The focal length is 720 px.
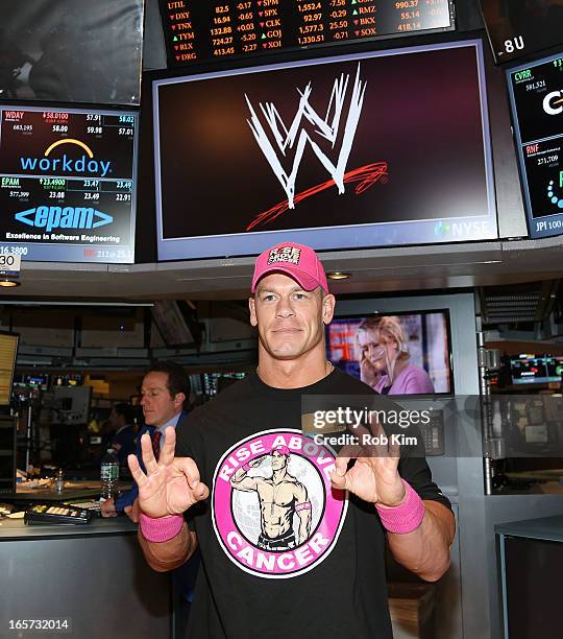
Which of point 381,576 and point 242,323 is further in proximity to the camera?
point 242,323

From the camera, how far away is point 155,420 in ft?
14.0

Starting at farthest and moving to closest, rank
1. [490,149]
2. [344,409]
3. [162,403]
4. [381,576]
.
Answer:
[162,403]
[490,149]
[381,576]
[344,409]

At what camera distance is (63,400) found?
30.6 feet

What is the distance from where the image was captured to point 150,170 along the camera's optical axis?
3725 mm

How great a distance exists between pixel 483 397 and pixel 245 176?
7.55 feet

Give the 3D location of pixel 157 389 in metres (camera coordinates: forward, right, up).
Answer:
(4.28, -0.73, -0.42)

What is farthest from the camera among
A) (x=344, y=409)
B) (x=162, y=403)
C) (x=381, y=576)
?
(x=162, y=403)

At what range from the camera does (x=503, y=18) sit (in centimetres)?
325

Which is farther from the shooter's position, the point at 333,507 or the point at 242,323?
the point at 242,323

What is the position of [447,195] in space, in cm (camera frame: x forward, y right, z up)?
(328, 75, 56)

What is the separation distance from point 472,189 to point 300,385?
67.4 inches

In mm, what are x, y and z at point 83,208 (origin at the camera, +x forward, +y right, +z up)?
(3648, -997, 560)

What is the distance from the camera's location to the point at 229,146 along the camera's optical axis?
11.7 ft

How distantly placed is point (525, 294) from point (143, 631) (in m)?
2.95

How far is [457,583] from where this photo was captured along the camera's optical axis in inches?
159

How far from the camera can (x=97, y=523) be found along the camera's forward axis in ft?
12.3

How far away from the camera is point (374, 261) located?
3.42m

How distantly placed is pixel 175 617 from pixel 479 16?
133 inches

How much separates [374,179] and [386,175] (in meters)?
0.05

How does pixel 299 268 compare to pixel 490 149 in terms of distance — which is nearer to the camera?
pixel 299 268

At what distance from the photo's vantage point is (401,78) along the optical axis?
11.1 feet

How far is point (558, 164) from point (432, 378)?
1564 millimetres
